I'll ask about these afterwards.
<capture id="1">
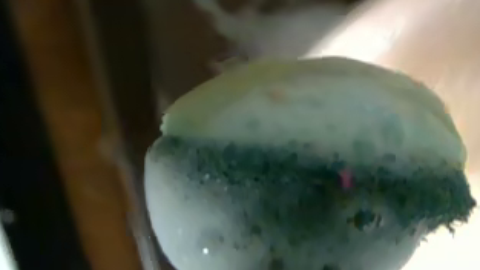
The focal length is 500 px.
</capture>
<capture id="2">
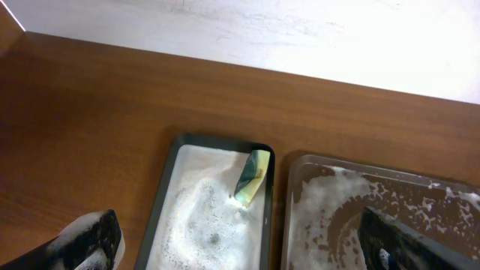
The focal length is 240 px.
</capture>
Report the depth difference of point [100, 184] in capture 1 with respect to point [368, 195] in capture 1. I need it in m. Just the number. 0.132
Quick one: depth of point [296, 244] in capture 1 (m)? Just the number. 0.068
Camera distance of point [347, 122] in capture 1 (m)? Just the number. 0.070
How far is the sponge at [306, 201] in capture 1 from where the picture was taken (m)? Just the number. 0.068
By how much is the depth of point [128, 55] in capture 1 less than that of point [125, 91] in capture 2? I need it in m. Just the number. 0.347
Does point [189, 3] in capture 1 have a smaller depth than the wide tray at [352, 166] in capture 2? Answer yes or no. Yes.
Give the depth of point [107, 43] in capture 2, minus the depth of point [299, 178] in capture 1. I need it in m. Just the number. 0.521
